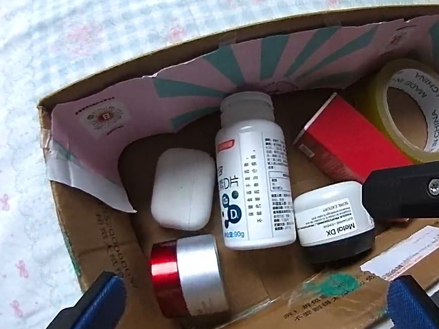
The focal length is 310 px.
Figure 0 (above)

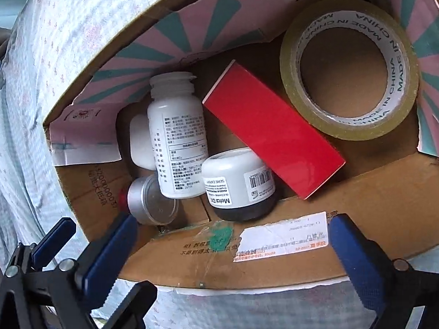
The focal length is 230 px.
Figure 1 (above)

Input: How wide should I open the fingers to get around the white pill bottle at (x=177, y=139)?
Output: approx. 46 millimeters
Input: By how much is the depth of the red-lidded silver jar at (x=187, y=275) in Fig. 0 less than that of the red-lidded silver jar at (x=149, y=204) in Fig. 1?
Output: 26 millimeters
